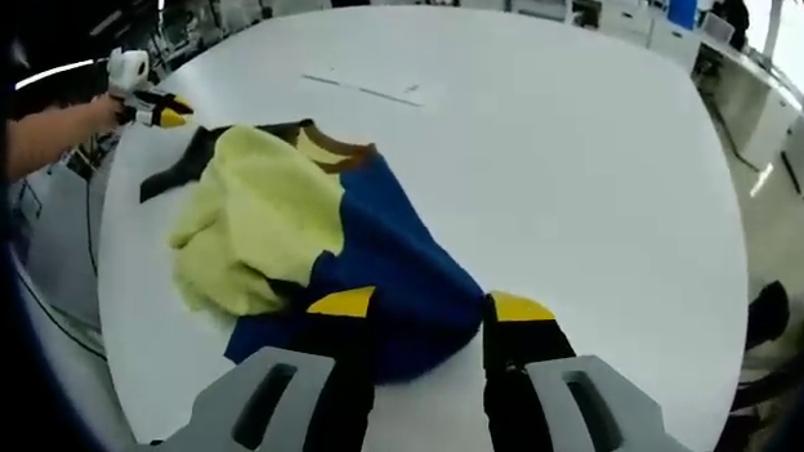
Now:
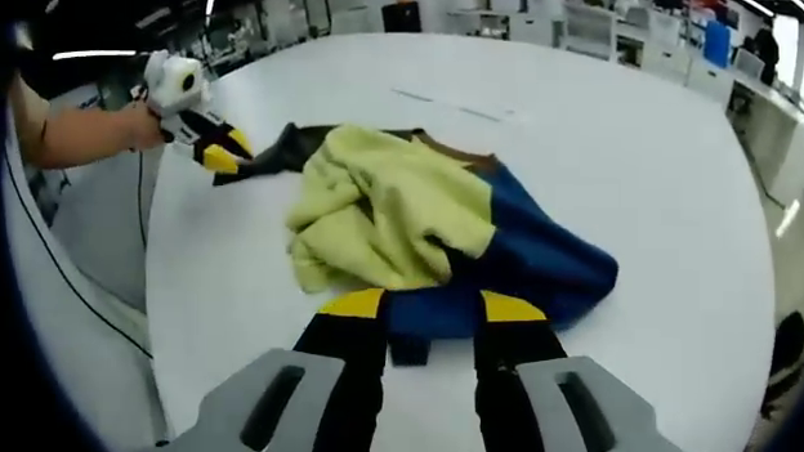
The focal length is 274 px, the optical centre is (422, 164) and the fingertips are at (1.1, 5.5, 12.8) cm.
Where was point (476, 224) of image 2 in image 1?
[297, 248]
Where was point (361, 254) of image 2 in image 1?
[217, 275]
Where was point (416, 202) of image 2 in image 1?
[238, 224]
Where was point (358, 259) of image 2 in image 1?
[211, 281]
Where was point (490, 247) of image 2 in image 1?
[315, 274]
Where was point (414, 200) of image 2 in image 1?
[236, 221]
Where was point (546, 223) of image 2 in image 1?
[400, 235]
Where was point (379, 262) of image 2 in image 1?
[230, 284]
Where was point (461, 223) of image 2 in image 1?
[281, 248]
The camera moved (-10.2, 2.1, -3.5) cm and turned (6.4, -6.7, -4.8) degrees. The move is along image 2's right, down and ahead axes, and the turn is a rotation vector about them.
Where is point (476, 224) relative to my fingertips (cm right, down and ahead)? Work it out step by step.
Match in image 1: (297, 248)
Lens distortion: too large to triangulate
Depth ≈ 18.7 cm
Right of the camera ≈ 3.8 cm
Down from the camera ≈ 4.3 cm
From the fingertips = (right, down, depth) - fingertips = (3.8, 4.3, 18.7) - (1.1, 5.5, 12.8) = (2.7, -1.2, 5.9) cm
Between the fingers? no
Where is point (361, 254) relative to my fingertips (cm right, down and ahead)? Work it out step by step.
Match in image 1: (217, 275)
Lens distortion: too large to triangulate
Depth ≈ 19.3 cm
Right of the camera ≈ -4.5 cm
Down from the camera ≈ 6.7 cm
From the fingertips = (right, down, depth) - fingertips = (-4.5, 6.7, 19.3) - (1.1, 5.5, 12.8) = (-5.6, 1.2, 6.5) cm
Between the fingers? no
